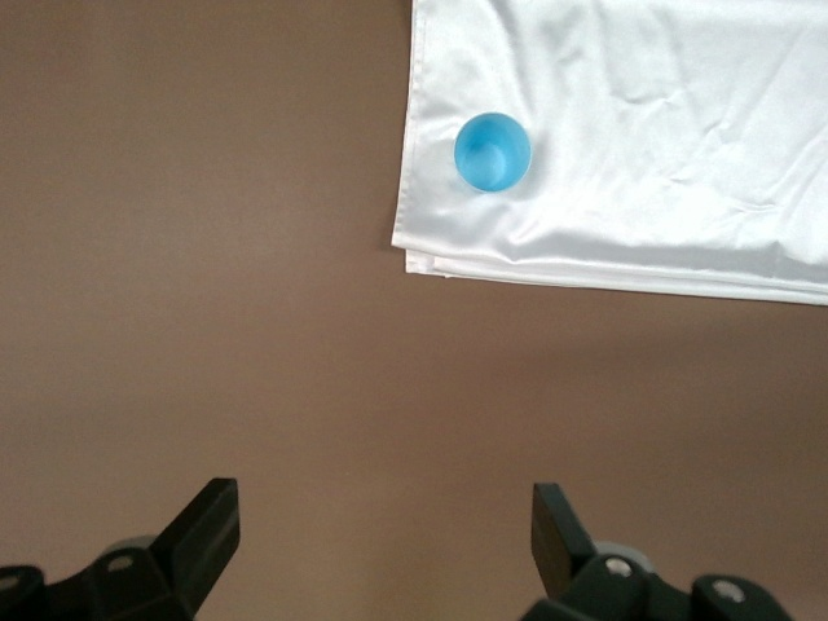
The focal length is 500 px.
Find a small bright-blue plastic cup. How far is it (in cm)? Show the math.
Position in the image: (493, 149)
Endpoints: (454, 152), (531, 152)
Span in the image = 531 - 454 = 77 px
Real span: about 7.5 cm
Distance = focal length * real span / span in the image = 500 * 7.5 / 77 = 48.7 cm
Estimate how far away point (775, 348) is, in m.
0.586
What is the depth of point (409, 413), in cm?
60.6
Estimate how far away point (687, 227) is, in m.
0.566
